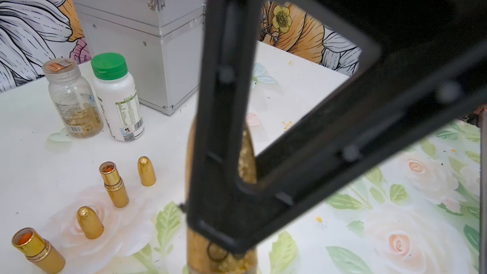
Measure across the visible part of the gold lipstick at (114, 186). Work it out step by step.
Physical span: about 5.8 cm
Edge pixels: (106, 162), (122, 207)
Apparent span = sqrt((122 - 106)^2 + (207 - 162)^2) = 48 px
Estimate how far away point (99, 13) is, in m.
0.34
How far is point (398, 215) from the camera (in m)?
0.31
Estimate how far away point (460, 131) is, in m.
0.44
